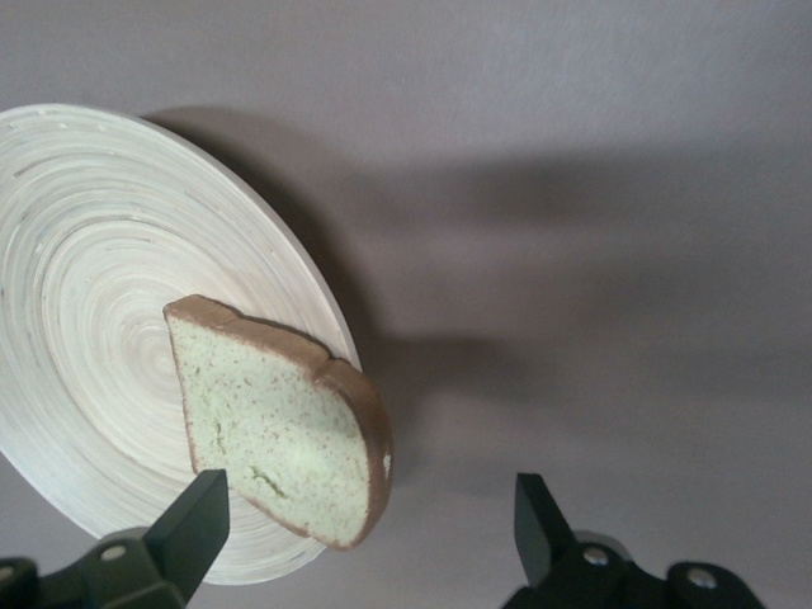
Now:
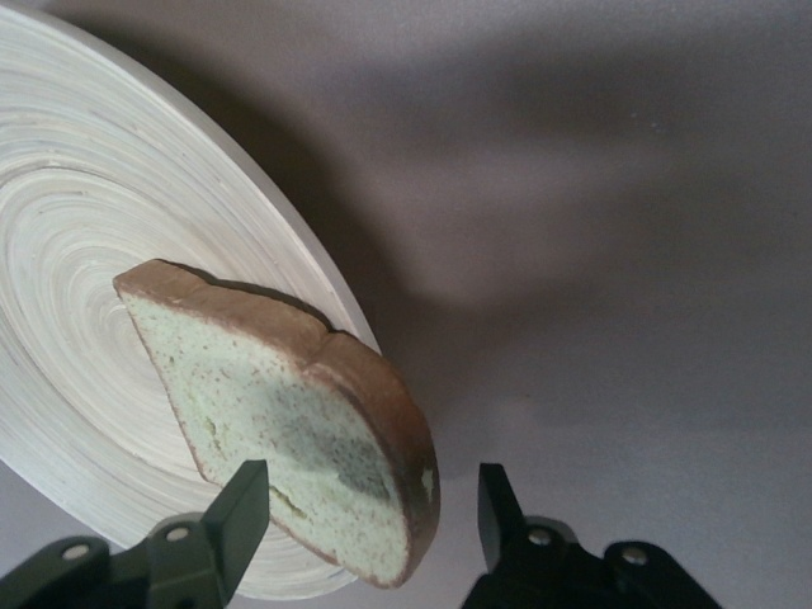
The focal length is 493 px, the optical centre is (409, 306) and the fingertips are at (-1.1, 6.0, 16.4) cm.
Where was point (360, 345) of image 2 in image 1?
[352, 368]
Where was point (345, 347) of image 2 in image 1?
[343, 367]
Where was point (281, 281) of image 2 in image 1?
[297, 320]
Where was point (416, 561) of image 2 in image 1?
[372, 523]
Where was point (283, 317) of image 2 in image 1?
[301, 345]
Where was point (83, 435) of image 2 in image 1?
[82, 434]
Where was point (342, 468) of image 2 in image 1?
[328, 452]
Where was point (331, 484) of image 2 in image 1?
[316, 466]
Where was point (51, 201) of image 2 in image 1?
[121, 242]
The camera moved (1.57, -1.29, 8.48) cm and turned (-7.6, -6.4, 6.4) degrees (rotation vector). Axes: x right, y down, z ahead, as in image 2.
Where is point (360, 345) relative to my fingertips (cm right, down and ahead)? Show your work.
Match in image 1: (352, 368)
Lens distortion: small
With the camera's turn undone = (352, 368) rotated by (7.6, 6.4, -6.4) degrees = (411, 305)
Parallax in x = 411 − 360 = 51 px
Pixels from centre = 411 − 409 = 2 px
Depth = (focal length × move right − pixels from centre × move ahead) / parallax = (493 × 1.57 − 2 × 8.48) / 51 = (774.01 − 16.96) / 51 = 757.05 / 51 = 14.8 cm
Right of the camera = (x − centre x) × depth / focal length = (360 − 409) × 14.8 / 493 = -1.5 cm
Down from the camera = (y − centre y) × depth / focal length = (345 − 306) × 14.8 / 493 = 1.2 cm
From the fingertips = (right, down, depth) − fingertips = (-1.5, 1.2, 14.8) − (-1.1, 6.0, 16.4) = (-0.4, -4.8, -1.6) cm
If I closed now, would that point be between the fingertips? no
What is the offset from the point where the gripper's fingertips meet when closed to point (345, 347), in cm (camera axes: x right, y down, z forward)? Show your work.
Match in image 1: (343, 367)
Lens distortion: small
With the camera's turn undone = (343, 367) rotated by (7.6, 6.4, -6.4) degrees = (402, 305)
Parallax in x = 402 − 345 = 57 px
Pixels from centre = 402 − 409 = -7 px
Depth = (focal length × move right − pixels from centre × move ahead) / parallax = (493 × 1.57 − (-7) × 8.48) / 57 = (774.01 − (-59.36)) / 57 = 833.37 / 57 = 14.6 cm
Right of the camera = (x − centre x) × depth / focal length = (345 − 409) × 14.6 / 493 = -1.9 cm
Down from the camera = (y − centre y) × depth / focal length = (347 − 306) × 14.6 / 493 = 1.2 cm
From the fingertips = (right, down, depth) − fingertips = (-1.9, 1.2, 14.6) − (-1.1, 6.0, 16.4) = (-0.8, -4.8, -1.8) cm
If I closed now, would that point be between the fingertips? no
